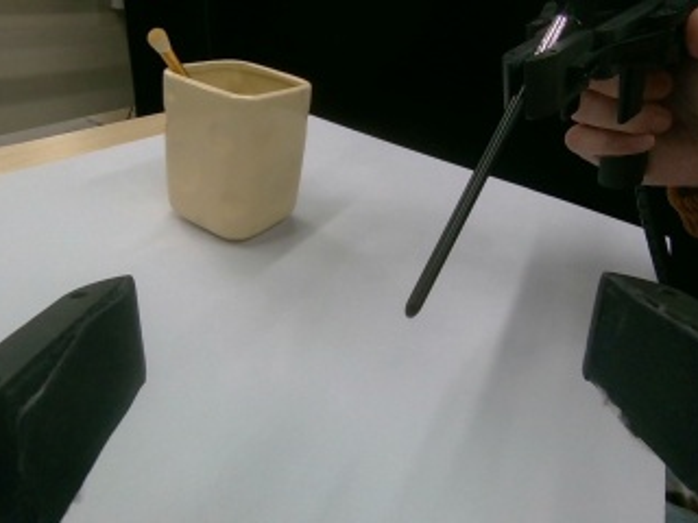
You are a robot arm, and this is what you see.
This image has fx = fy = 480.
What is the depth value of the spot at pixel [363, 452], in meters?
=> 0.224 m
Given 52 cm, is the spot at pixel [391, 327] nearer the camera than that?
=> yep
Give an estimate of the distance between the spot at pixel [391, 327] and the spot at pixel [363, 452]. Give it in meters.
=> 0.095 m
